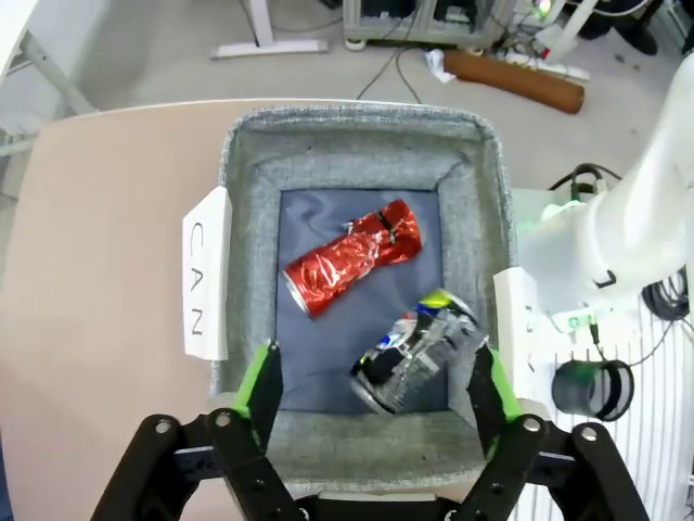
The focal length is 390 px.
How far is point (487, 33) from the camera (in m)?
1.257
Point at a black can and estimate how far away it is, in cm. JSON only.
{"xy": [418, 348], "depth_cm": 31.3}
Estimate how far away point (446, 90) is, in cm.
137.0
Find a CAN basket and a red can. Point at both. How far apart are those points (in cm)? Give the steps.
CAN basket: at (476, 197), depth ≈ 34.9 cm
Red can: at (354, 257), depth ≈ 33.2 cm
Gap in the image plane ≈ 12.8 cm
Depth gap = 34.9 − 33.2 = 1.7 cm
Total distance = √(gap in the image plane² + depth gap²) = √(12.8² + 1.7²) = 12.9 cm
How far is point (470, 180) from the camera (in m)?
0.356
